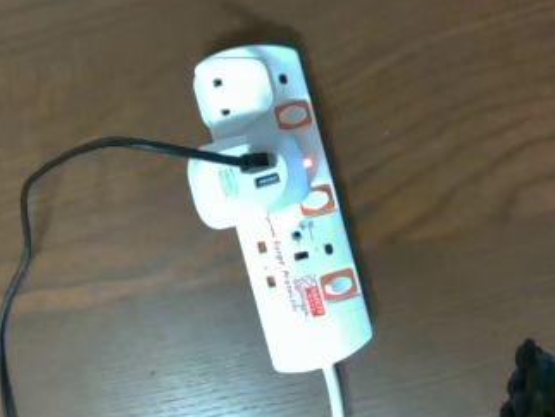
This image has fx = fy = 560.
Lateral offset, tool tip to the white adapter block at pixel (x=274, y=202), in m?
right: 0.037 m
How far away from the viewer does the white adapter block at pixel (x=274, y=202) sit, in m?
approx. 0.318 m
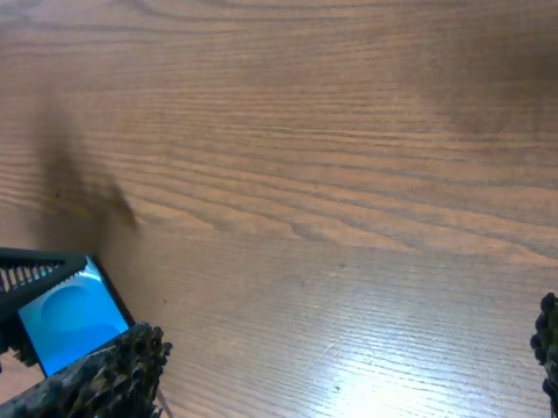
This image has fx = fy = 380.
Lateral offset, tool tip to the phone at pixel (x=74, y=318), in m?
left: 0.246 m
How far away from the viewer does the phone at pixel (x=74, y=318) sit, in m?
approx. 0.354 m
